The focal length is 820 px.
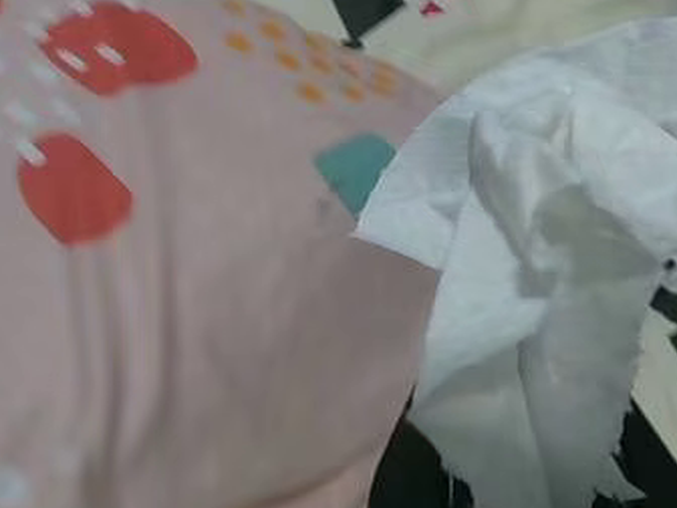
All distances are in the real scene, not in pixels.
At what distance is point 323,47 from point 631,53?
0.399 m

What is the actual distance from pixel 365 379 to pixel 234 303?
0.081 metres

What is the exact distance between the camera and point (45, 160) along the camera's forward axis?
1.181 ft

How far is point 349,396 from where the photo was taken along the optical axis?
388 mm

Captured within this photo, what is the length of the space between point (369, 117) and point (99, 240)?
0.511 feet

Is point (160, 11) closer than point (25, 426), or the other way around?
point (25, 426)

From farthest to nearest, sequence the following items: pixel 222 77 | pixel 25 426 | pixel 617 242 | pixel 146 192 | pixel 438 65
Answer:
pixel 438 65 → pixel 222 77 → pixel 146 192 → pixel 25 426 → pixel 617 242

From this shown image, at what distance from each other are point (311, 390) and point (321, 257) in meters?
0.060

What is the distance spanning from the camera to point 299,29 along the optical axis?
1.576ft

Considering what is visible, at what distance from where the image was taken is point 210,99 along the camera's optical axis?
0.399 metres

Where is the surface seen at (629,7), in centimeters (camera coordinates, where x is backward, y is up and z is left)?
(-71.7, 22.9, -27.1)

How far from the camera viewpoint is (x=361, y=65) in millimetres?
471

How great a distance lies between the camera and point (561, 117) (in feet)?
0.269

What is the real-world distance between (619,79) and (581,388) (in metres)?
0.037

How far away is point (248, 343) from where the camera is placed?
1.155 feet

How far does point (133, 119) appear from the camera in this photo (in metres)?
0.379

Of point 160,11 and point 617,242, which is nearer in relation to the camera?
point 617,242

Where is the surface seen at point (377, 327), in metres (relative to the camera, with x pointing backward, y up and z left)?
(-0.399, -0.036, -0.020)

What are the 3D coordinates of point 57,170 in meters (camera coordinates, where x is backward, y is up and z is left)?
(-0.357, 0.036, 0.117)

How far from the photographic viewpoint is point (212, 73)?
16.18 inches

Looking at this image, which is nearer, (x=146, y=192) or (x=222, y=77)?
(x=146, y=192)

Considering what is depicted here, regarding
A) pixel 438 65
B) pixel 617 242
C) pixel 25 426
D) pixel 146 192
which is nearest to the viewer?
pixel 617 242

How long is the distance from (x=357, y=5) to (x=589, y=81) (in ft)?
2.175
